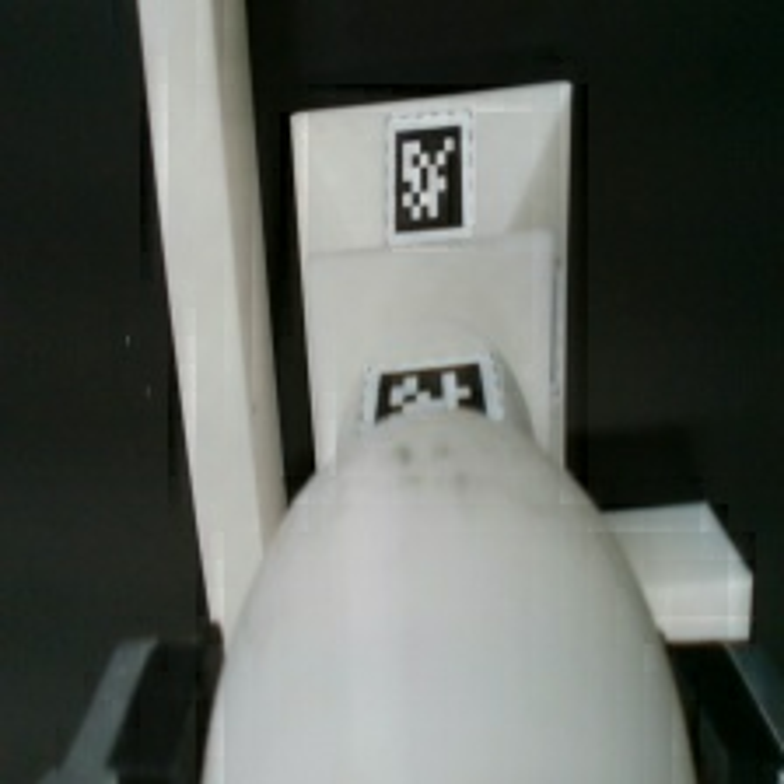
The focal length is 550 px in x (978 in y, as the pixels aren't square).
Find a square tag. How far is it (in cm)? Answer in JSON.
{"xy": [428, 155], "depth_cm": 17.4}
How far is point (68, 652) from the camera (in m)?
0.230
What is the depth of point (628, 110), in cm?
18.1
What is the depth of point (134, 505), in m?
0.216
